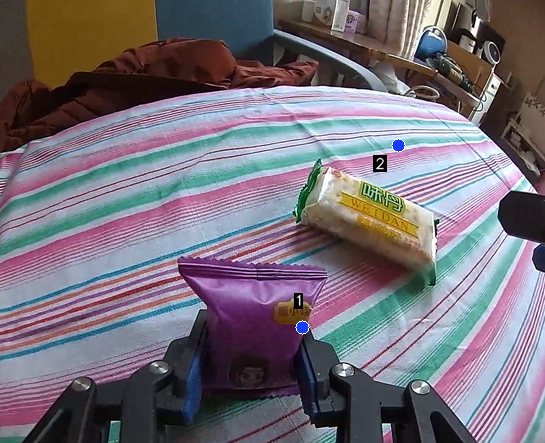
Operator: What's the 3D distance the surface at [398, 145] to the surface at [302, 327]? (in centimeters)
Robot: approximately 26.1 cm
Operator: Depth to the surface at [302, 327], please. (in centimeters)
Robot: approximately 8.6 cm
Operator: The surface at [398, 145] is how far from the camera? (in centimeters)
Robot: approximately 27.0 cm
